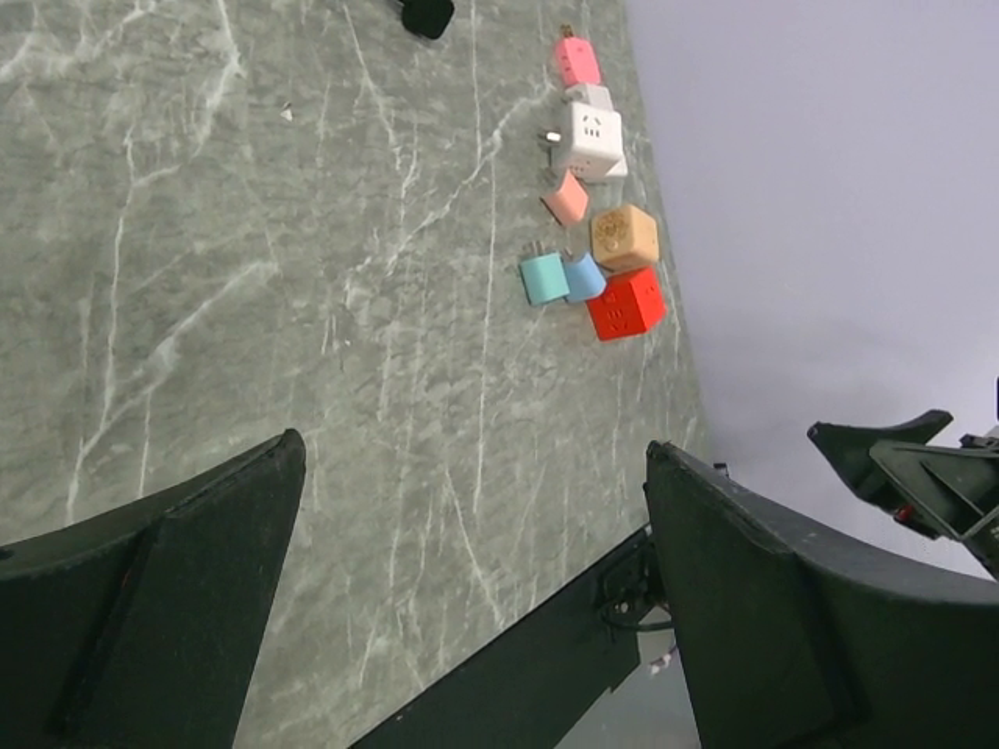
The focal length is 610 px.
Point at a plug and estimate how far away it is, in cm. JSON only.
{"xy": [578, 66], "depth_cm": 70.3}
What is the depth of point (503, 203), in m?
0.582
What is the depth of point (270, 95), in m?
0.402
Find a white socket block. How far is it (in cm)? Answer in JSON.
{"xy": [590, 147], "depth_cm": 61.1}
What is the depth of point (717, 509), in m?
0.101
